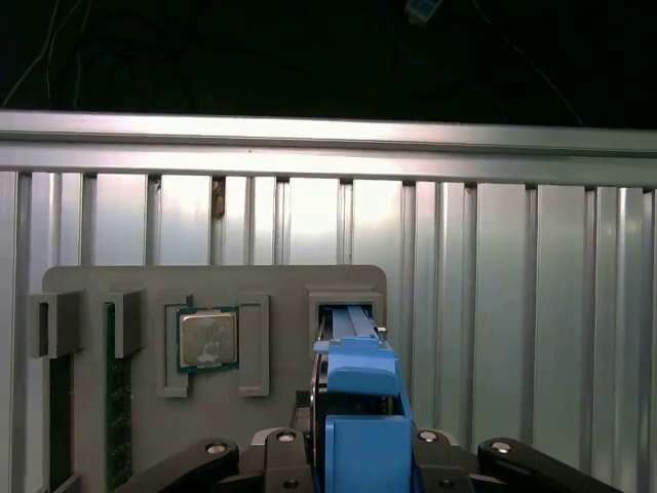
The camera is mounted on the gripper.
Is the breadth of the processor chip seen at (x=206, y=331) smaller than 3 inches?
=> yes
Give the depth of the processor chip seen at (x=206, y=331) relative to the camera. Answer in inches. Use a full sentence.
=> The picture puts the processor chip seen at (x=206, y=331) at a depth of 9.4 inches.
